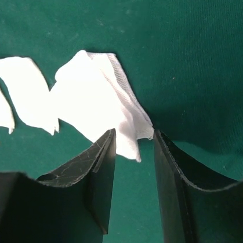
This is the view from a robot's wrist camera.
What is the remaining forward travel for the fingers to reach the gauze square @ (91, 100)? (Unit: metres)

Measured along the approach axis, the fingertips are short of the gauze square @ (91, 100) by 0.021 meters.

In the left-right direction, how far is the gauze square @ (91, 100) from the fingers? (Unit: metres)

Laterally, the gauze square @ (91, 100) lies away from the gripper tips by 0.029 meters left.

